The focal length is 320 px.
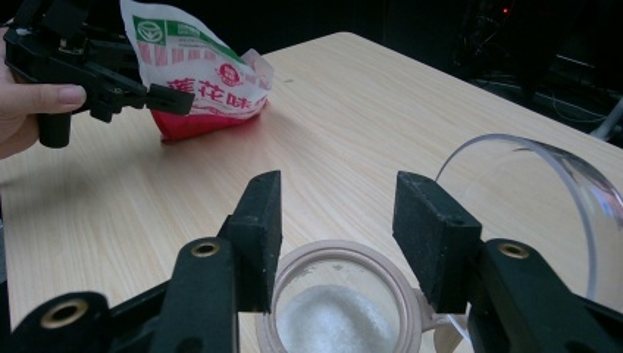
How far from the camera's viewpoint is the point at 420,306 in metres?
0.156

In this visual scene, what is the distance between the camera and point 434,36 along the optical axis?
1485 millimetres

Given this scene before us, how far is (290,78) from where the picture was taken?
1.683ft

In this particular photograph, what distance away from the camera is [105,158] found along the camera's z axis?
377mm

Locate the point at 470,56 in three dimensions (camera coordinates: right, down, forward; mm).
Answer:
(873, -652, 1733)

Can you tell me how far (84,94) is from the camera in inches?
10.06

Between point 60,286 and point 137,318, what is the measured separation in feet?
0.882

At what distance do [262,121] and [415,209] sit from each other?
36.3cm

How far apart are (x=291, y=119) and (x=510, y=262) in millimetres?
384

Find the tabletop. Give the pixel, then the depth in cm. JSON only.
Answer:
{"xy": [353, 103], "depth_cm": 45.6}

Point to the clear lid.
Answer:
(544, 177)

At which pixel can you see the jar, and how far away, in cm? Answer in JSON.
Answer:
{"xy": [341, 305], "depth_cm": 18.6}

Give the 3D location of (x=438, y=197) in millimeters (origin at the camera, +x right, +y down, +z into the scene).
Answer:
(33, 6, 82)

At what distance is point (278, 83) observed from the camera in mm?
503

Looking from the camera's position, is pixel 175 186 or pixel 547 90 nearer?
pixel 175 186

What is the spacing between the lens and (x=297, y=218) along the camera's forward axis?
0.310 meters

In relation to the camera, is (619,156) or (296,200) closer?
(296,200)

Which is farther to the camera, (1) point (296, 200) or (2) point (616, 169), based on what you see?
(2) point (616, 169)

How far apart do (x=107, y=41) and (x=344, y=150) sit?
0.266 m

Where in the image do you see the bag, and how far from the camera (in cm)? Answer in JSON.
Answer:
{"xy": [202, 77], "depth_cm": 31.0}

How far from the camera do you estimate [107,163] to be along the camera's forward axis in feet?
1.207
